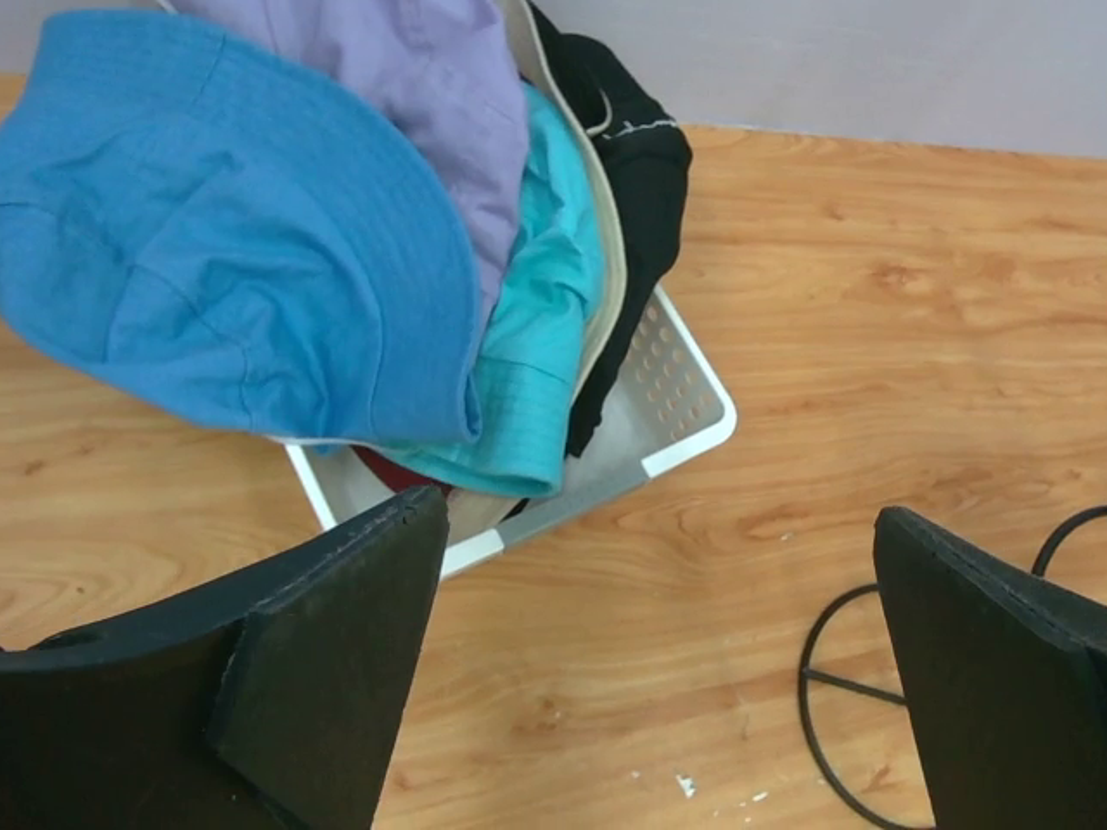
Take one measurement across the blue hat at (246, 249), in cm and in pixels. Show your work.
Actual span ≈ 16.7 cm
Edge pixels: (173, 410), (325, 78)
Span in the image = √((325 - 173)² + (410 - 78)²) = 365 px
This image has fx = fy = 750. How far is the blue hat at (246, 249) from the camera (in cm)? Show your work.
Distance = focal length × actual span / span in the image = 750 × 16.7 / 365 = 34.3 cm
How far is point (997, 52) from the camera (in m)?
0.611
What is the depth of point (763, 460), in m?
0.494
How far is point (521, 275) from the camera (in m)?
0.359
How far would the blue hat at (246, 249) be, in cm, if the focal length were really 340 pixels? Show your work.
Distance = focal length × actual span / span in the image = 340 × 16.7 / 365 = 15.6 cm
